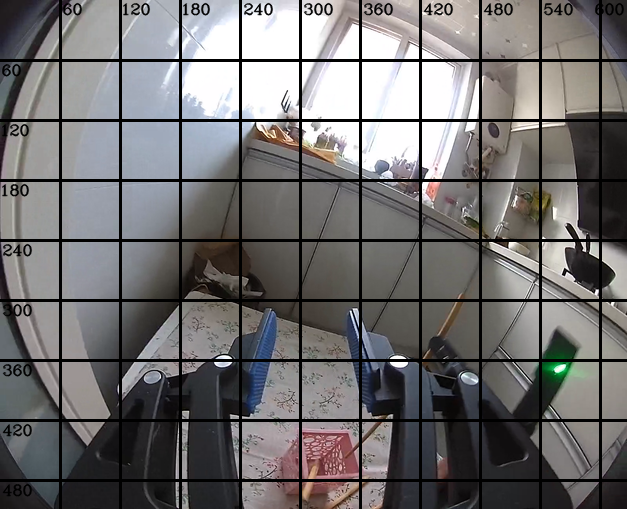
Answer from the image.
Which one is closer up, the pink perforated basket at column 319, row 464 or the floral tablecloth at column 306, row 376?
pink perforated basket
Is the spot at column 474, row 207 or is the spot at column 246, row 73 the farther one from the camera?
spot at column 474, row 207
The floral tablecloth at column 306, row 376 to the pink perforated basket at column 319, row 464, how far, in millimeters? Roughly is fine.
220
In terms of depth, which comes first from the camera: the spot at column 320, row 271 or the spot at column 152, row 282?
spot at column 152, row 282
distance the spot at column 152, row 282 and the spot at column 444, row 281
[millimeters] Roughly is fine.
1149
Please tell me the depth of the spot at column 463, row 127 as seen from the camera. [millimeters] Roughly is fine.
1262
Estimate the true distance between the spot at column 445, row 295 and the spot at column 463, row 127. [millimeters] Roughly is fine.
1176
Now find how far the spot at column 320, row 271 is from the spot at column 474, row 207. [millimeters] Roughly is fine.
1118
